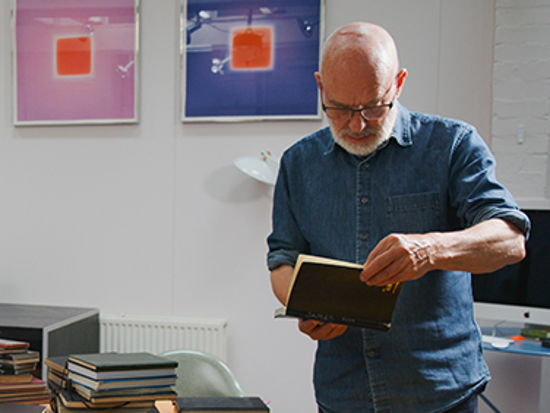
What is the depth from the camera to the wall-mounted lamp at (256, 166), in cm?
351.8
